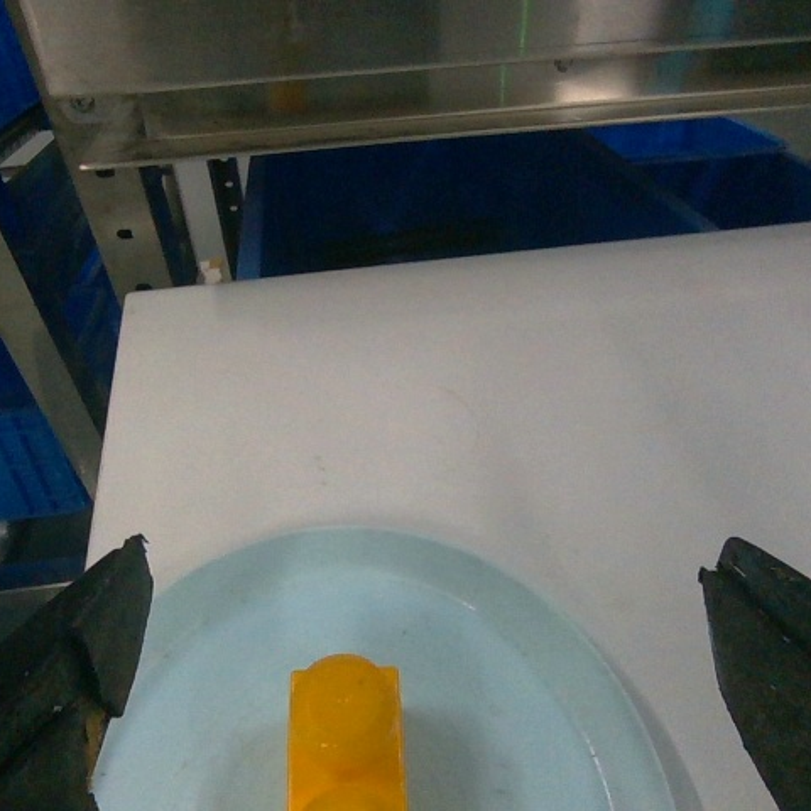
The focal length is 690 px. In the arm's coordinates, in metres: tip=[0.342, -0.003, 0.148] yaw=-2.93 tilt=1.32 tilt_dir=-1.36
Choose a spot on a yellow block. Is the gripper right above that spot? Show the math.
Yellow block: at (342, 735)
Spot straight below the gripper: (420, 785)
Error right in the image ≈ -0.019 m
Error up in the image ≈ 0.008 m
Image right, in the arm's axes = (cos(yaw), sin(yaw)) = (cos(-2.93), sin(-2.93)) = (-0.978, -0.210)
Image up, in the arm's axes = (-sin(yaw), cos(yaw)) = (0.210, -0.978)
Move = error right × image right + error up × image up = -0.019 × (-0.978, -0.210) + 0.008 × (0.210, -0.978) = (0.020, -0.004) m
New position = tip + move = (0.342, -0.003) + (0.020, -0.004) = (0.362, -0.007) m
Length of the move = √(0.020² + (-0.004)²) = 0.02040 m
Lined up (within 0.02 m)? 0.02040 ≥ 0.02, so no
